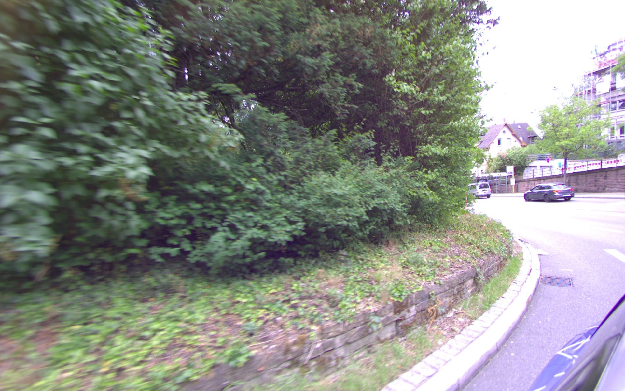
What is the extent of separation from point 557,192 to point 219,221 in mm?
30420

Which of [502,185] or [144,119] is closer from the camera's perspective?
[144,119]

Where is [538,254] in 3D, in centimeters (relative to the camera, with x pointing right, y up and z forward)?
(571, -150, 801)

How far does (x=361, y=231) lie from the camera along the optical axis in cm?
487

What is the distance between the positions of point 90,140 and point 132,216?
29.4 inches

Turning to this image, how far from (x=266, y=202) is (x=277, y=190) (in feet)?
1.55

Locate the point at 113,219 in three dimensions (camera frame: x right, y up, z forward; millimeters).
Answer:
(-1579, -214, 2614)

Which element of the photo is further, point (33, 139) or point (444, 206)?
point (444, 206)

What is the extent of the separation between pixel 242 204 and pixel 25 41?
1.89 metres

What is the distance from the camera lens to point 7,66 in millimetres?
1778

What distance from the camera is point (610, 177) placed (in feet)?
94.6

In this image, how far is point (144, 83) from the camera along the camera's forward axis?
7.78 ft

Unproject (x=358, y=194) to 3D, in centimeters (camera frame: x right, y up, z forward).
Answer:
(66, -3, 423)

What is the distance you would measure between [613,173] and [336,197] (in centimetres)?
3674

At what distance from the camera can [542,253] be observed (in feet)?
28.3

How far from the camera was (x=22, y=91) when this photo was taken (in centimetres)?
188

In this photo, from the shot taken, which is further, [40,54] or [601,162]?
[601,162]

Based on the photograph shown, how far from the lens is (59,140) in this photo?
2.08 m

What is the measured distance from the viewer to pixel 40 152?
1918 millimetres

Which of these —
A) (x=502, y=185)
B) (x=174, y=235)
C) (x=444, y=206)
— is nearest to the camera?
(x=174, y=235)

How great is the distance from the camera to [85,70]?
2.06m

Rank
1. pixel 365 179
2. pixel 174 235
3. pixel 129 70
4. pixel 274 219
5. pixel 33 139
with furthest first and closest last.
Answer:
pixel 365 179
pixel 174 235
pixel 274 219
pixel 129 70
pixel 33 139

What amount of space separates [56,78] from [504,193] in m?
44.2
